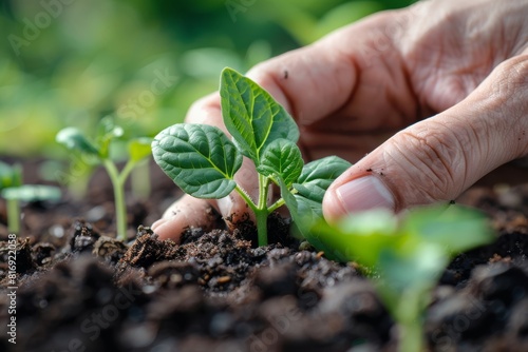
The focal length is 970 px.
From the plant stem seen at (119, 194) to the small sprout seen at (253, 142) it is 100 millimeters.
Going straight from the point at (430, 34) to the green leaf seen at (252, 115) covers 142 millimeters.
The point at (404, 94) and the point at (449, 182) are 135 millimeters apart.
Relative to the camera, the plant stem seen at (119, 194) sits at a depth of 386 millimeters.
